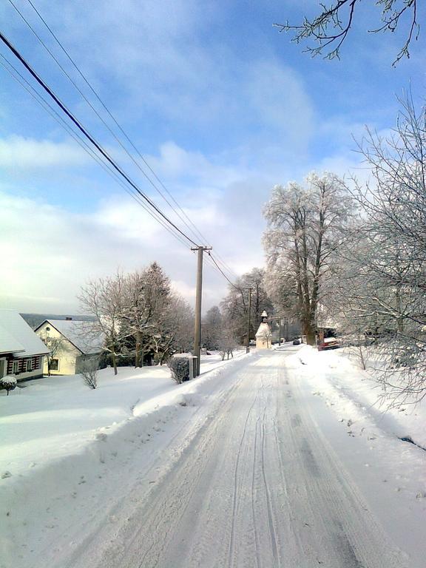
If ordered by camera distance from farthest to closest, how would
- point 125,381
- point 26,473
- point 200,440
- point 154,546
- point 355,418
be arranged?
point 125,381
point 355,418
point 200,440
point 26,473
point 154,546

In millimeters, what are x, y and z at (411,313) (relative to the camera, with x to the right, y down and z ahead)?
(2602, 383, 4477)

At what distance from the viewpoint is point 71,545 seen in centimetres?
293

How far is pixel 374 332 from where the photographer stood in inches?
212

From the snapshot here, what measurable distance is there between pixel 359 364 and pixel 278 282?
12.6 m

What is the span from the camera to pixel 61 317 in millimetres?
45812

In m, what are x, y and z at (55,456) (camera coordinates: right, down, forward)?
(-2.02, 2.21, 4.37)

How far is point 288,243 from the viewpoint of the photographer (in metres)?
26.5

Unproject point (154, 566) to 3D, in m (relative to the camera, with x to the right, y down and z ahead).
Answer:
(-0.46, 2.23, 2.69)

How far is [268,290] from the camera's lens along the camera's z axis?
27.4m

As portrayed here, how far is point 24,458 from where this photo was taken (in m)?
4.39

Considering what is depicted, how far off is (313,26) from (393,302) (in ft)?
11.8

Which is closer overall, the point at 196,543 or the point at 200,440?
the point at 196,543

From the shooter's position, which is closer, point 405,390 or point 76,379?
point 405,390

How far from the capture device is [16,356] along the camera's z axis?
26906 mm

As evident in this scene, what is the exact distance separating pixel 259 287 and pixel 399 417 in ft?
172

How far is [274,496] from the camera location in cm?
396

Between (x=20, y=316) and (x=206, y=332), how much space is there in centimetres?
2647

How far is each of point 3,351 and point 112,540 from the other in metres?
25.6

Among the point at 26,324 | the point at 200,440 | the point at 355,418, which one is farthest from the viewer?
the point at 26,324

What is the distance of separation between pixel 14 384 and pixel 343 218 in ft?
79.3

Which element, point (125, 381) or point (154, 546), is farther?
point (125, 381)

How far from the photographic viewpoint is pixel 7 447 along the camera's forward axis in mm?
5199
